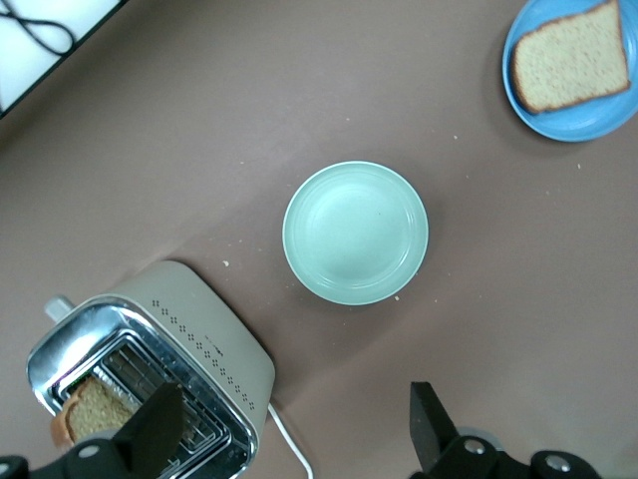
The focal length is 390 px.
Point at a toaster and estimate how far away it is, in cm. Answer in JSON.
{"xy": [158, 329], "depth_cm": 39.1}
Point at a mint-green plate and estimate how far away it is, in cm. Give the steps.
Position in the image: (355, 222)
Edges: (304, 284), (407, 181)
Size in pixels = √((407 − 304)² + (284 − 181)²) = 146 px
Actual size ≈ 19.9 cm
Distance from the camera = focal length × actual size / size in pixels = 390 × 19.9 / 146 = 53.2 cm
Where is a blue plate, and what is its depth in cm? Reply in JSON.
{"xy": [583, 122], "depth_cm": 51.0}
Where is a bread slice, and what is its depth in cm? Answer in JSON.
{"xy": [92, 411], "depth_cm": 38.7}
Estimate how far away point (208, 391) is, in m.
0.40
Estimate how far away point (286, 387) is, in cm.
59.6
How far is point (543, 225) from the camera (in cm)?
55.0
